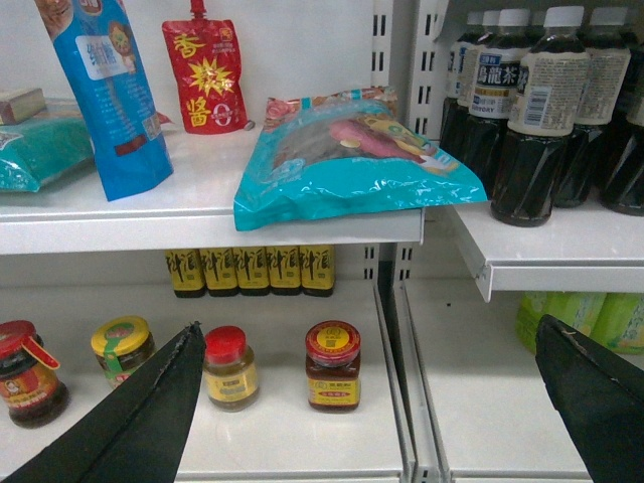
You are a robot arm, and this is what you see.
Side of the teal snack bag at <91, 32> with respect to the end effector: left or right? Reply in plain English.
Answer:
To bring the tool in line with the teal snack bag at <91, 32>, nudge it left.
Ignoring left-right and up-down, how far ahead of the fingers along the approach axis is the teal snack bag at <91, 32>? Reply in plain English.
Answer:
The approach depth from the fingertips to the teal snack bag at <91, 32> is about 30.9 centimeters.
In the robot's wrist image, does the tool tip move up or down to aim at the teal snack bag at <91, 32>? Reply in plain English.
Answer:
For pointing at the teal snack bag at <91, 32>, the required shift in the wrist image is up.
